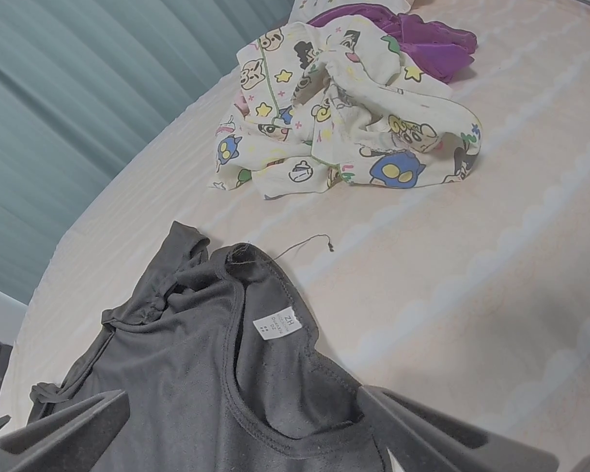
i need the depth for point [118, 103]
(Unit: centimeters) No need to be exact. 110
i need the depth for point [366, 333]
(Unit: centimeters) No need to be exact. 16
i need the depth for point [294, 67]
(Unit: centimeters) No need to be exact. 29
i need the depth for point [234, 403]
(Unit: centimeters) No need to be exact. 14
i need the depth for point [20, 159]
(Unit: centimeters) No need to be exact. 95
